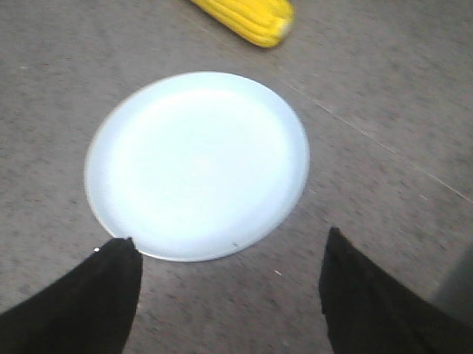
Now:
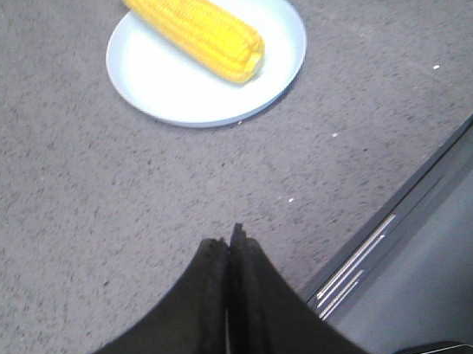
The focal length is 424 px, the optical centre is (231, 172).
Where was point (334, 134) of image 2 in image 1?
hidden
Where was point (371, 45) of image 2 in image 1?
[372, 147]
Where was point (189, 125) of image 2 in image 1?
[185, 261]
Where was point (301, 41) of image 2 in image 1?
[299, 150]
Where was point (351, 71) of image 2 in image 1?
[354, 180]
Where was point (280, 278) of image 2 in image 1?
on the gripper
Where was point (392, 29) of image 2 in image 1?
[393, 127]
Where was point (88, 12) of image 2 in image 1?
[58, 108]
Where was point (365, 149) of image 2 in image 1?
hidden
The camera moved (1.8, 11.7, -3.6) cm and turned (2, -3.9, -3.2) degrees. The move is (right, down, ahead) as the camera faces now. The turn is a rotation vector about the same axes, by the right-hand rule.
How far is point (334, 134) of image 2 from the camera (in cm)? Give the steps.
Same point in image 1: hidden, so can't triangulate
Depth ≈ 35.1 cm
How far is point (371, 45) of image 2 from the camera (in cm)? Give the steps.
Same point in image 1: (372, 147)
Lens distortion: small
Without the rotation = (372, 147) rotated by (-2, 3.9, 3.2) degrees = (405, 170)
Disparity in y = 170 - 45 = 125 px
Pixels from centre = 170 - 172 = -2 px
Depth = (focal length × move down - pixels from centre × move ahead) / disparity = (424 × 11.7 - (-2) × (-3.6)) / 125 = (4960.8 - 7.2) / 125 = 4953.6 / 125 = 39.6 cm
